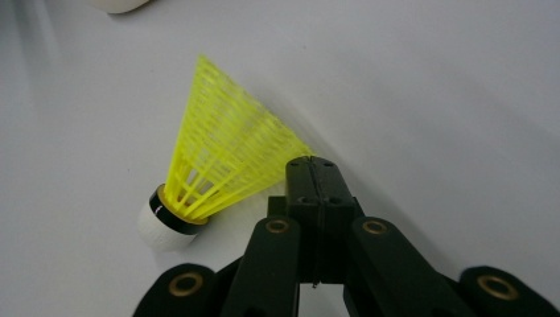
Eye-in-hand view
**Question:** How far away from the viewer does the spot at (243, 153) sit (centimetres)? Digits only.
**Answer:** 11.4

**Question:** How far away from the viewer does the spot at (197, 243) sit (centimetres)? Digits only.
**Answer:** 13.6

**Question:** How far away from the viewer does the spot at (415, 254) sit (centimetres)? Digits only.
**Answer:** 6.0

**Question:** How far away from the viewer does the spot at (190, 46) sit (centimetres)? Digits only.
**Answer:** 19.7

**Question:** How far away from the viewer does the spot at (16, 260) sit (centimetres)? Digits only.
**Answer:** 15.6

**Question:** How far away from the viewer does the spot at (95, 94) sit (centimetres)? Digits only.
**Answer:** 19.9

